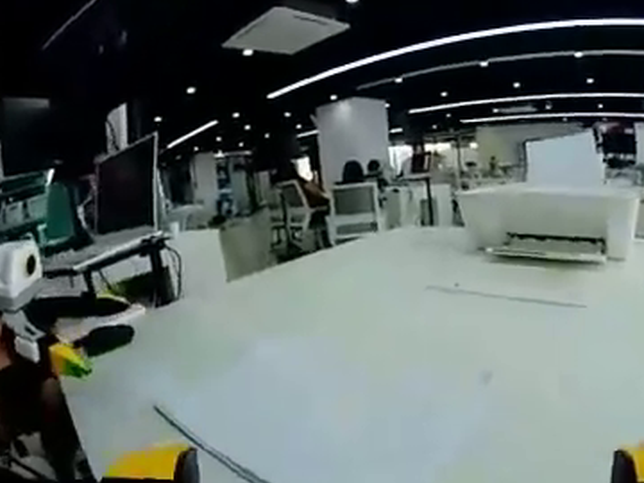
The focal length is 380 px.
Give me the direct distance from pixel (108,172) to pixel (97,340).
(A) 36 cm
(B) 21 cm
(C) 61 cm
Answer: C
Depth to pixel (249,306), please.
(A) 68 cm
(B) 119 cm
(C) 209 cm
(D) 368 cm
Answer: A
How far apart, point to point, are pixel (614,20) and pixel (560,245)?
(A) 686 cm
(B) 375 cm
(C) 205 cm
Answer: B
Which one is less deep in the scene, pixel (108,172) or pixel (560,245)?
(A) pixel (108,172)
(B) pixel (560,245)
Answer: B
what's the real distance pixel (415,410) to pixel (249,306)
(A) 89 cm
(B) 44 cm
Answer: B
